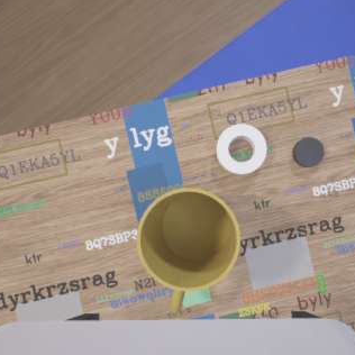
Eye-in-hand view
**Question:** The gripper tips — how far from the roll of tape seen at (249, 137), in centimeters? A rough figure will do. Leave out the unit.
**Answer:** 25

